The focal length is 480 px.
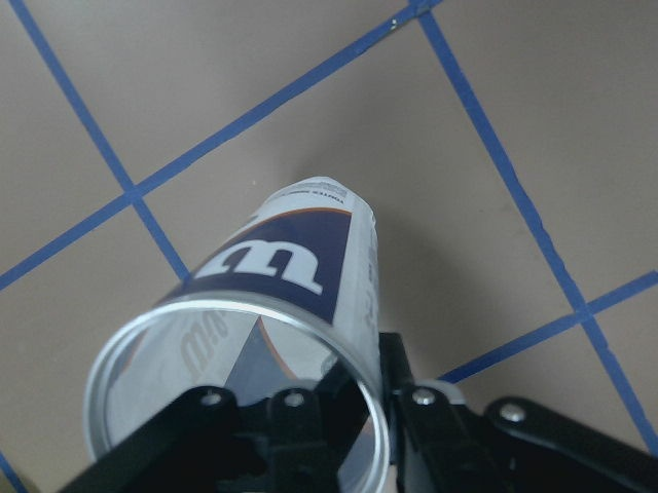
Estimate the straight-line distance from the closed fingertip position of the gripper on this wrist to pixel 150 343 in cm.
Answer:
7.7

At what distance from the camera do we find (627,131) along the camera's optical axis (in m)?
0.314

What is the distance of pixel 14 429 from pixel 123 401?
1.083ft

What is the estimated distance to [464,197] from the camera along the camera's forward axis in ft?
1.093

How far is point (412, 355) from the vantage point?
1.167 ft

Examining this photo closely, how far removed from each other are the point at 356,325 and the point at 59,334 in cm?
33.8

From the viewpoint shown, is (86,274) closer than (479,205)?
No

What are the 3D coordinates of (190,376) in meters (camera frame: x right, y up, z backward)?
(-0.055, -0.049, -0.180)

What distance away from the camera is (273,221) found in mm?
195

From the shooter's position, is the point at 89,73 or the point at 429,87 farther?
the point at 89,73

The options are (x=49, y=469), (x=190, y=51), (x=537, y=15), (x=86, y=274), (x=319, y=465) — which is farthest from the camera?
(x=49, y=469)

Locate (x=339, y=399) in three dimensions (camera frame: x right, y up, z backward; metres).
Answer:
(0.001, -0.036, -0.113)

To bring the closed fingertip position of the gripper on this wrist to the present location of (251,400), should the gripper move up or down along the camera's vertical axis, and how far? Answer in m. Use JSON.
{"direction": "down", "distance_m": 0.023}

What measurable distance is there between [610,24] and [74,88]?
0.370 meters

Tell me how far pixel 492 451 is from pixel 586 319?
0.905ft

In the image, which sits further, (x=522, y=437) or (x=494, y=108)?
(x=494, y=108)

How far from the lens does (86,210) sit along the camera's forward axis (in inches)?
14.40

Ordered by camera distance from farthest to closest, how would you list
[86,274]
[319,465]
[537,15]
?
[86,274] > [537,15] > [319,465]

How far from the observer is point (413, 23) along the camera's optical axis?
1.044 feet

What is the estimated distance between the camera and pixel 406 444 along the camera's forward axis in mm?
108

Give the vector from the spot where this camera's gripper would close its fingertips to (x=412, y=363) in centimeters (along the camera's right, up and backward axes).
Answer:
(4.4, -4.9, -19.7)

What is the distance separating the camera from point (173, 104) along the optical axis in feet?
1.132

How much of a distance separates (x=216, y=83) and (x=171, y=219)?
0.104 m

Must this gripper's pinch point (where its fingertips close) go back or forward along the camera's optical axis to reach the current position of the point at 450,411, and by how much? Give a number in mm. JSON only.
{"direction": "back", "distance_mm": 53}

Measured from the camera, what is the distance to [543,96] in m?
0.317

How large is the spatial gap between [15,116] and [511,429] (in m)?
0.404

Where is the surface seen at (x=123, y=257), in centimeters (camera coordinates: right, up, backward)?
(-16.4, -1.0, -36.8)
